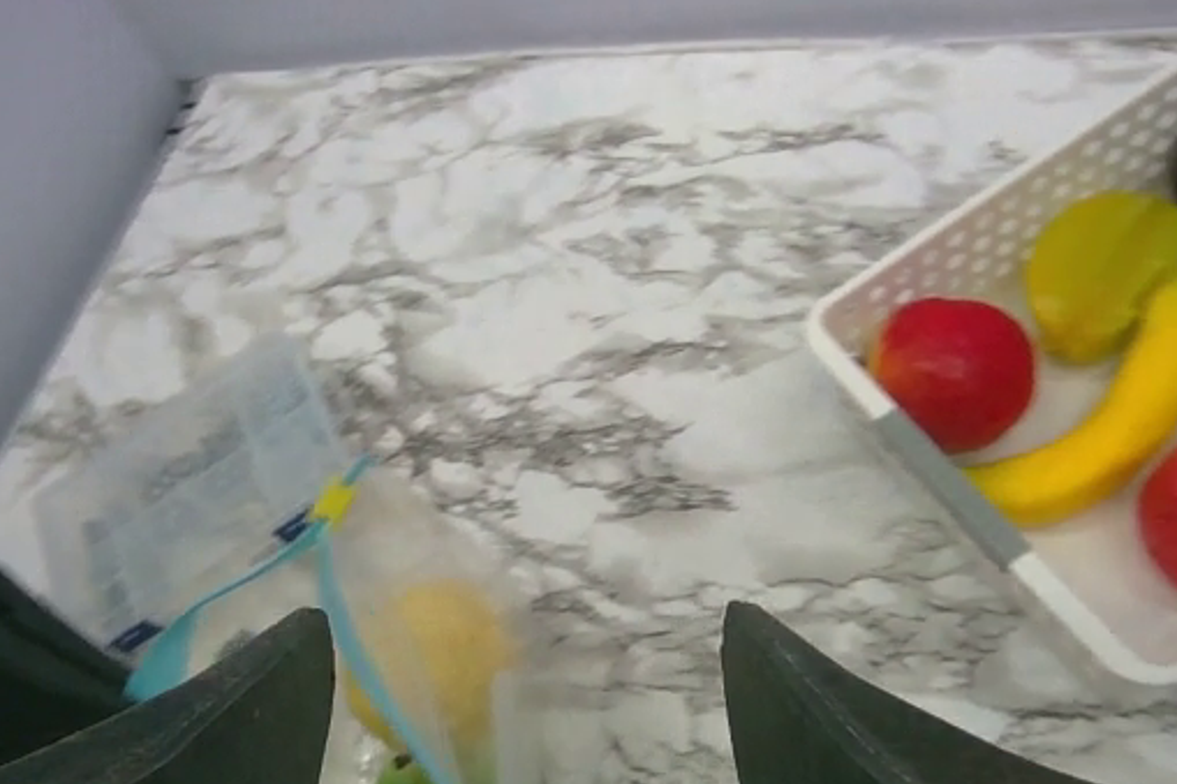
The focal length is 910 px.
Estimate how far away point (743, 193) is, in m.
0.56
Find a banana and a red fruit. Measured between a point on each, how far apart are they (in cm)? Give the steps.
Banana: at (1050, 482), depth: about 39.8 cm
Red fruit: at (953, 359), depth: about 39.3 cm
Difference across the image: about 7.0 cm
Depth difference = 39.8 - 39.3 = 0.5 cm
Total distance = sqrt(difference across the image^2 + depth difference^2) = sqrt(7.0^2 + 0.5^2) = 7.0 cm
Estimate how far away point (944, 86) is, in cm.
54.3
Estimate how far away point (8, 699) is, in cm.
21.5
